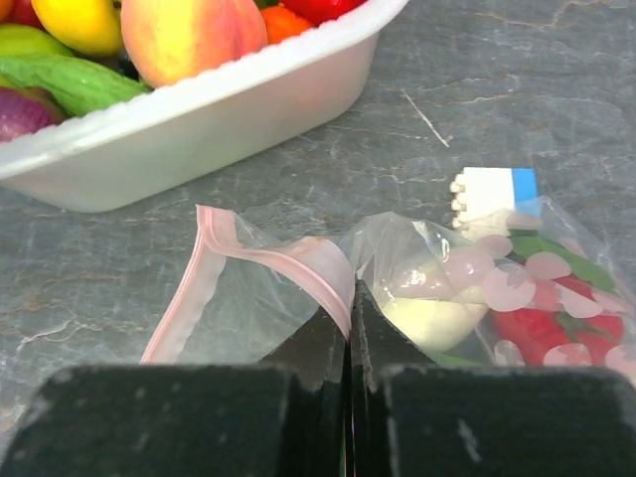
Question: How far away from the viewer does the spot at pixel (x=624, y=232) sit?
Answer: I'd estimate 0.349 m.

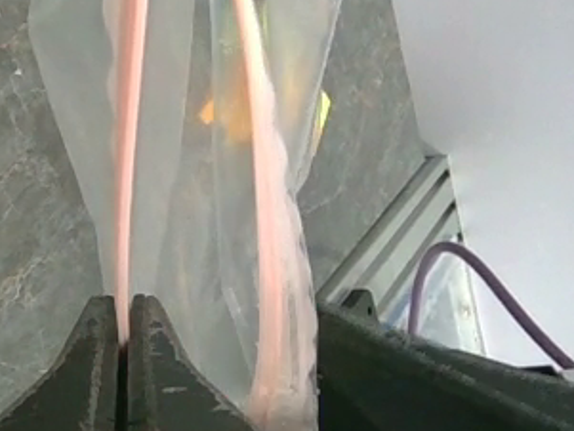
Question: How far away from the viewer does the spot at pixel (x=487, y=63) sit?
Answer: I'd estimate 0.670 m.

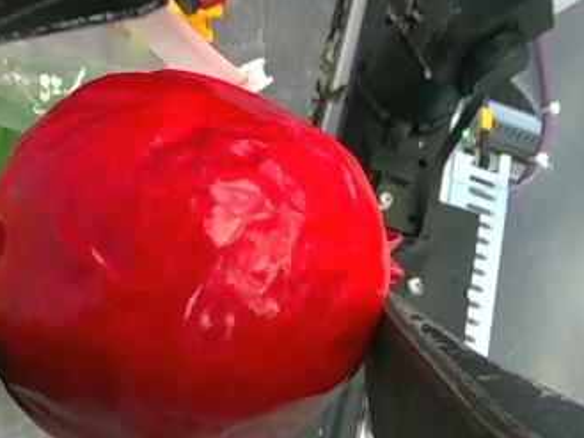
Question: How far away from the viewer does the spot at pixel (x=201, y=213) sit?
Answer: I'd estimate 0.110 m.

